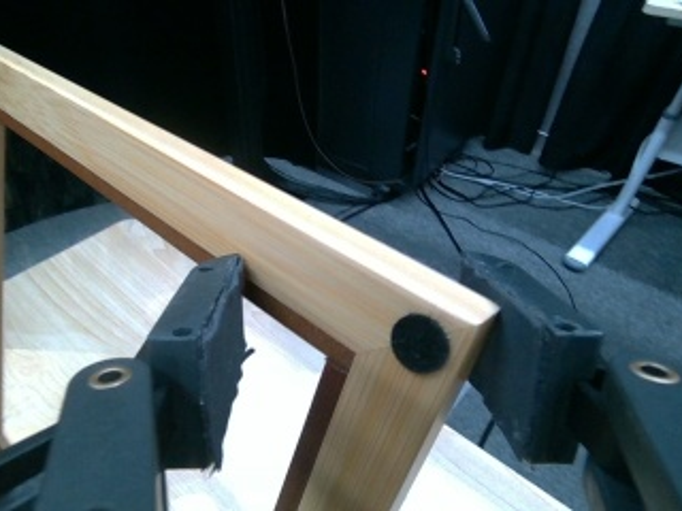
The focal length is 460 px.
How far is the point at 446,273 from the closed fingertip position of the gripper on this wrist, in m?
1.366

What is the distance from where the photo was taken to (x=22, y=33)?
1.039m

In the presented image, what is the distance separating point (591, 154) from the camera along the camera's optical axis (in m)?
1.869

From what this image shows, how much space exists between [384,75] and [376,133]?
0.194 metres

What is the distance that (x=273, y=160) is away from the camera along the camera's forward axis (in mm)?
1685

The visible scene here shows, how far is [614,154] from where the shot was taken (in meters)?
1.824

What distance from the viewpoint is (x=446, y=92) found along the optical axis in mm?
1507

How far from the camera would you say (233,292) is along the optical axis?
0.084 meters

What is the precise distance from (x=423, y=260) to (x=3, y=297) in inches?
52.70

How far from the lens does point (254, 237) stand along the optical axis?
9.4 cm

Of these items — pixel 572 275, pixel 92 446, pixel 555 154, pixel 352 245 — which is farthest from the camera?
pixel 555 154

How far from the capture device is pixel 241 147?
4.995ft

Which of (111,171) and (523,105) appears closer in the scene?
(111,171)

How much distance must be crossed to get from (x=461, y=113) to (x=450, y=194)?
301mm

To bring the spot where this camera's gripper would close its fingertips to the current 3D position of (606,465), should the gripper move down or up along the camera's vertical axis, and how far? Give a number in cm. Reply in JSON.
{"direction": "down", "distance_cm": 2.2}

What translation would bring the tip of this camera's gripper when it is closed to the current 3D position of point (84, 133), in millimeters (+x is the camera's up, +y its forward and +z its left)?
(44, 23, 79)

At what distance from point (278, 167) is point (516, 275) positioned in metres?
1.659

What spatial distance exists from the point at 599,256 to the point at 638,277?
0.401 feet

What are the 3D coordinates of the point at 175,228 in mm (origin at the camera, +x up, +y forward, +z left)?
(7, 113, 41)

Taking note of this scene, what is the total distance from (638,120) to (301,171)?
1217 mm

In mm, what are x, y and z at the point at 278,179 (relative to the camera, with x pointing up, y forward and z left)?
(274, 1668, 229)

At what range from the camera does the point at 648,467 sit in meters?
0.053

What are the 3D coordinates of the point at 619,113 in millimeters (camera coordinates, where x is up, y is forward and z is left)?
(517, 1747, -1010)

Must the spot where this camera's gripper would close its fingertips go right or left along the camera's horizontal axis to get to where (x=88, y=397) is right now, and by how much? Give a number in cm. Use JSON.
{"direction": "left", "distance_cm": 3.4}

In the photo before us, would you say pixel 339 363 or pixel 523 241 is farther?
pixel 523 241

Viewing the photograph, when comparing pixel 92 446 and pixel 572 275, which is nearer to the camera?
pixel 92 446

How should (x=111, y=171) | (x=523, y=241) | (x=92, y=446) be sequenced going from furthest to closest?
(x=523, y=241)
(x=111, y=171)
(x=92, y=446)
